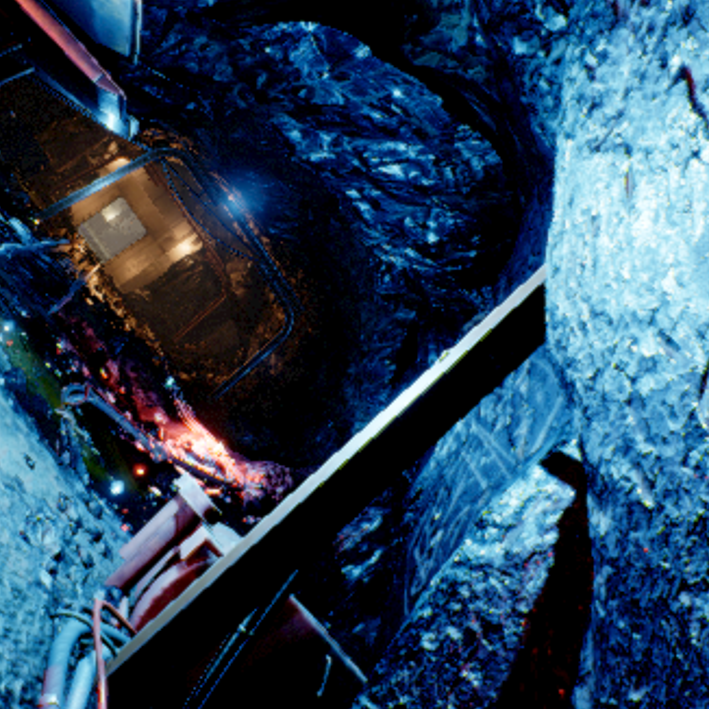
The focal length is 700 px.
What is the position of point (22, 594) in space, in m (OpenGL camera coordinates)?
(-1.29, -0.92, -2.64)

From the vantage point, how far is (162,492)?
7.54 meters

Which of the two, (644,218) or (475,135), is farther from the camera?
(475,135)

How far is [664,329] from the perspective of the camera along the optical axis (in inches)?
73.7

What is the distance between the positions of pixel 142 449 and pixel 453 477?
12.1 ft

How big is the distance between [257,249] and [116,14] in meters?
10.1

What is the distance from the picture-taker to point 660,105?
6.24ft

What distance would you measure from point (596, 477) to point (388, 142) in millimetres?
5130

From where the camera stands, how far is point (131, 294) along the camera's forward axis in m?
25.6

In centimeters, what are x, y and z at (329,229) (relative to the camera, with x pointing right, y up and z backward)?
(-48, 221, -1204)

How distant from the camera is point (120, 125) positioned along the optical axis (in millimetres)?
10239

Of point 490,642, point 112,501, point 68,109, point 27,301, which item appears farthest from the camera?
point 68,109

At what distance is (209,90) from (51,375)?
345cm

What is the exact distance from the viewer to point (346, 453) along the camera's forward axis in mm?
2989

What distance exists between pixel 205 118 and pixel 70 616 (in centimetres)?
1031

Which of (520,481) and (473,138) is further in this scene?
(473,138)

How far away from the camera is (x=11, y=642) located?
233 centimetres

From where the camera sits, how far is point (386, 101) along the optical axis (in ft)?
21.6

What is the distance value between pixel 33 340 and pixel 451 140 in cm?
446

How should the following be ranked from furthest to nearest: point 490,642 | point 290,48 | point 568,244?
point 290,48 > point 490,642 > point 568,244

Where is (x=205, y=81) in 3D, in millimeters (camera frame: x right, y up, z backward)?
(-1574, 2902, -6938)

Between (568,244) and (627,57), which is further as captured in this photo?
(568,244)

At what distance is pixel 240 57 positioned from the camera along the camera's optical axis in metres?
6.62
